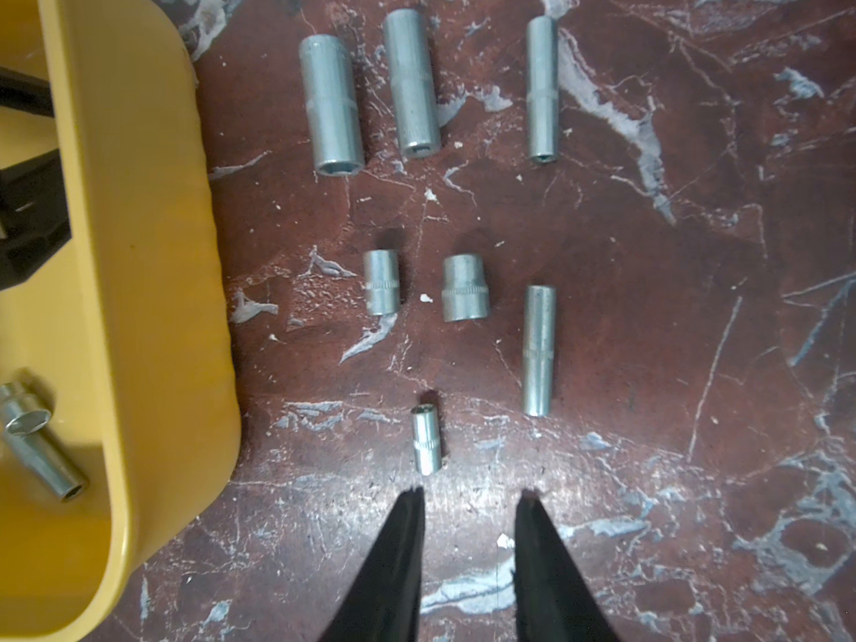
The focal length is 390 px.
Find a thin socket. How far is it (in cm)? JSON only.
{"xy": [406, 41], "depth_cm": 14.9}
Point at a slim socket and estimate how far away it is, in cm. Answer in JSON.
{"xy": [538, 354], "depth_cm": 14.9}
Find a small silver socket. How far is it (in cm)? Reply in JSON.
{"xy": [383, 274], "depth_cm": 15.8}
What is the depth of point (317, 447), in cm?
18.0
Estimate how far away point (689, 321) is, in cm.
14.8
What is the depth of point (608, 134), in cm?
15.1
